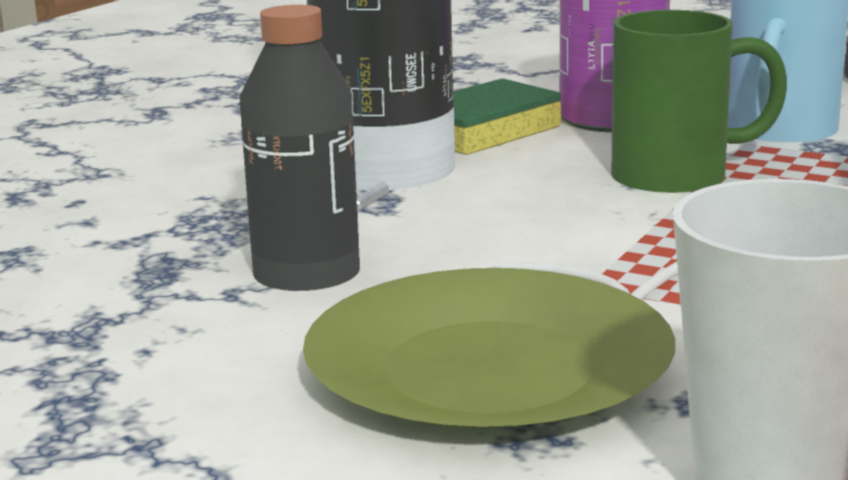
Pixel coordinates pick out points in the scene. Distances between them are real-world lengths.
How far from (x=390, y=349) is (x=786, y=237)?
0.199m

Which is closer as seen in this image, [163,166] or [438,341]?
[438,341]

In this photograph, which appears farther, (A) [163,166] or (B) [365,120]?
(A) [163,166]

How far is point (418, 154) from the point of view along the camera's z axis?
2.895 feet

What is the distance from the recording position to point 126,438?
1.973 feet

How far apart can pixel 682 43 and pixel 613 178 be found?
0.330ft

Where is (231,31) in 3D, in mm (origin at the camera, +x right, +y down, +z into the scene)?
(-172, -187, 1302)

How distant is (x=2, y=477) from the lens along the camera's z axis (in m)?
0.575

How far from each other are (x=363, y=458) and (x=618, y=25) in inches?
14.84

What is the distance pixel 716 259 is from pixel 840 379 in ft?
0.195

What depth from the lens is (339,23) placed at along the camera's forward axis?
854 mm

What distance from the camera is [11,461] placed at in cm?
58.6

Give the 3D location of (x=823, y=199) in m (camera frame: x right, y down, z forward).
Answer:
(0.147, -0.015, 0.535)

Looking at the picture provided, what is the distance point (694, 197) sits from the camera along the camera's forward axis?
52.6cm

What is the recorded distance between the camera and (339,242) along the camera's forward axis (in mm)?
740

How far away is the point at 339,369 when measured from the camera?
62.6cm

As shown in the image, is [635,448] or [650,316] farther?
[650,316]

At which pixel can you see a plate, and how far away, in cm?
[489,346], 66.4 cm
